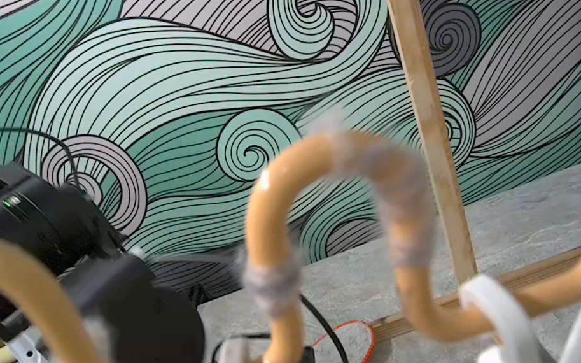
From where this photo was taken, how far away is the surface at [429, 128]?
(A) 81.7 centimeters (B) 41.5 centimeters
B
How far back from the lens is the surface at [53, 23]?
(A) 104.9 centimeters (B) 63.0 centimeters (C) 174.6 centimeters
B
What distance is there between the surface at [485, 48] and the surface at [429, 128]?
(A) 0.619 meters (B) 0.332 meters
B
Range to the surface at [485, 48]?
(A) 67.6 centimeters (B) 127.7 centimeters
A
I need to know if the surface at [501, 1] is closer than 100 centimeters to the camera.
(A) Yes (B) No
A
